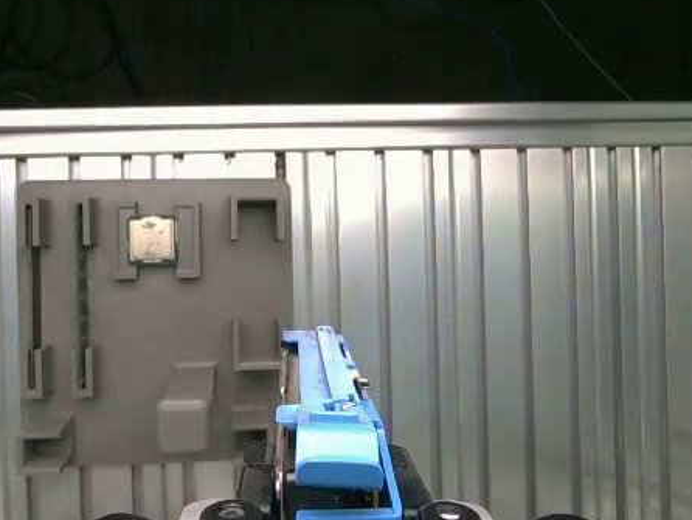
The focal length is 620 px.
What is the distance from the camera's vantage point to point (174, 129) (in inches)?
18.52

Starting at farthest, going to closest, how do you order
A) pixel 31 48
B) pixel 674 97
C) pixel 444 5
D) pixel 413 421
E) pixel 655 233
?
1. pixel 674 97
2. pixel 444 5
3. pixel 31 48
4. pixel 655 233
5. pixel 413 421

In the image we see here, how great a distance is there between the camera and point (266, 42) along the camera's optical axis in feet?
4.242

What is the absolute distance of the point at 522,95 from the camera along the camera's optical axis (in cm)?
140.3

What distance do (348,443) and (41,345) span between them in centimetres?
39.0

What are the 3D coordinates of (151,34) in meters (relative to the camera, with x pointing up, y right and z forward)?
(0.478, -0.413, 1.250)

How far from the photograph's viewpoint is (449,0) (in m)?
1.360

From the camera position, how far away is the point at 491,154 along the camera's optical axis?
51.4 centimetres

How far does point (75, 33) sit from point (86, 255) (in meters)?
0.984

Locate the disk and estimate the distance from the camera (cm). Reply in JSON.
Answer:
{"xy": [332, 449], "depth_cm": 12.4}

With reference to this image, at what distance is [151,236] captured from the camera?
445 mm

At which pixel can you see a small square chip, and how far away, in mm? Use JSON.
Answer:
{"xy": [151, 239], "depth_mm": 446}

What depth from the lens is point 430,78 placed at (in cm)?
136.3

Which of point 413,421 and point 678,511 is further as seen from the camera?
point 678,511

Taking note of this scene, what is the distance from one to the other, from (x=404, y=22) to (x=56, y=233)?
1.091m

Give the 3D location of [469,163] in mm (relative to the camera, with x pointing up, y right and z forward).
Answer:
(79, 100, 510)

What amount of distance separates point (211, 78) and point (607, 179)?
37.58 inches

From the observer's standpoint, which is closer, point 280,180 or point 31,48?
point 280,180

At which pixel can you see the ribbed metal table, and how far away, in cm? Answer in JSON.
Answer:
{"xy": [573, 320], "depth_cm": 53.2}

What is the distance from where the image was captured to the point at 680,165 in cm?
54.4

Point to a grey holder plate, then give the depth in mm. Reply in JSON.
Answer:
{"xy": [109, 382], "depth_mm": 456}
